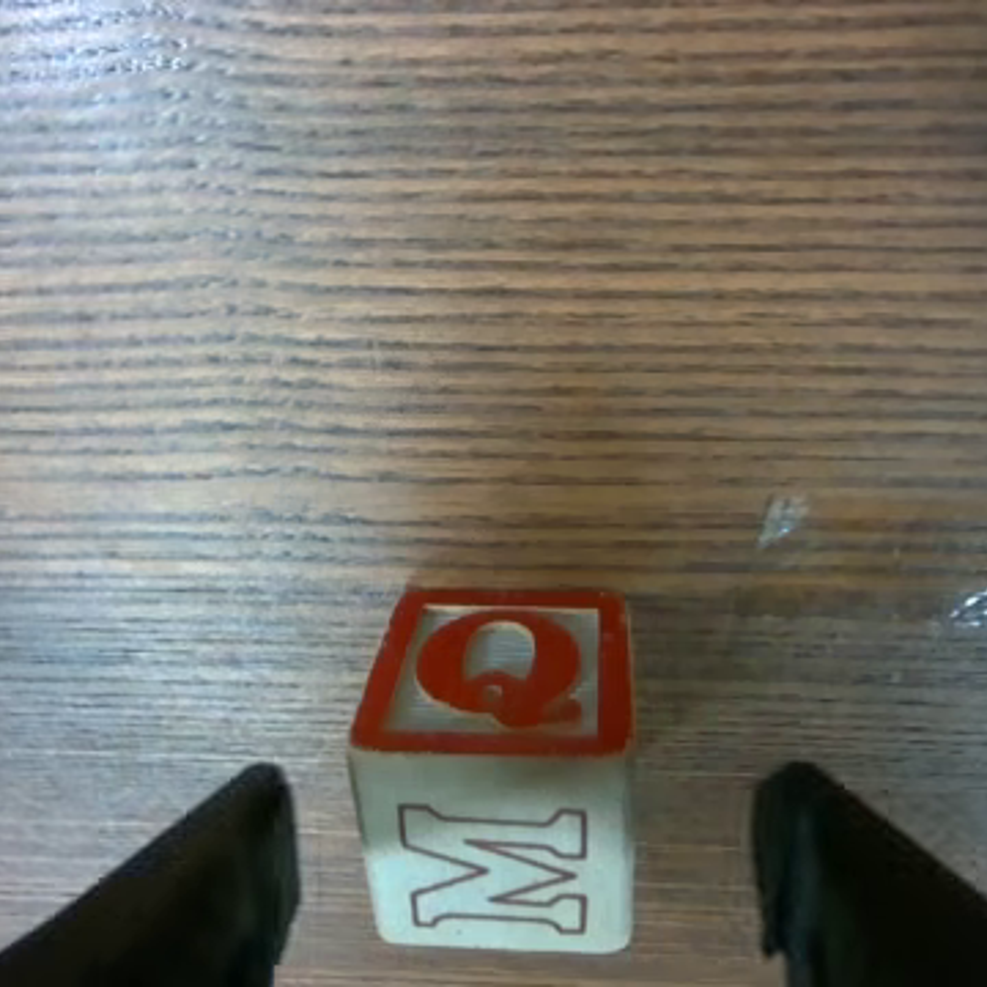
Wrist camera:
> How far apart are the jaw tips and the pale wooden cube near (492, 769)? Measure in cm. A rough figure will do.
1 centimeter
